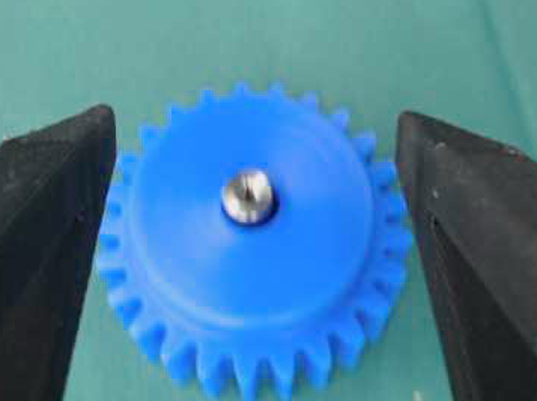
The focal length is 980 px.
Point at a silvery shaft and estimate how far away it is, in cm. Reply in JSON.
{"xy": [248, 197], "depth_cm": 22.8}
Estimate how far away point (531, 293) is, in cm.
9.7
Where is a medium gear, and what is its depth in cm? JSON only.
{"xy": [254, 242], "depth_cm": 22.6}
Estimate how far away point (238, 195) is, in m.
0.228
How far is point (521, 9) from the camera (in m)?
0.304
